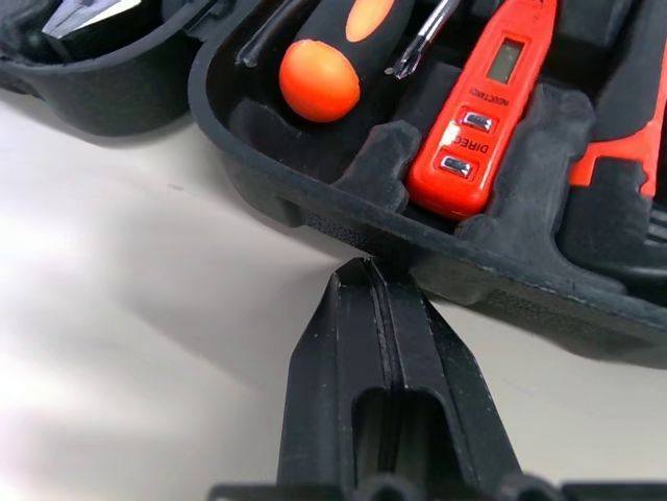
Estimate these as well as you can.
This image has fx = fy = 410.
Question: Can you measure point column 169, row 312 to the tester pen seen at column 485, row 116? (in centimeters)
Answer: roughly 9.2 cm

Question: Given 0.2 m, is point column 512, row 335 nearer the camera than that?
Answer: yes

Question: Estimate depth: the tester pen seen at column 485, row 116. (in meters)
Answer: 0.103 m.

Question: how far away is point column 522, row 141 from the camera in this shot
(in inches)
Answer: Estimated at 4.0 in.

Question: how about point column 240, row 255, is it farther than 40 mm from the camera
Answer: yes

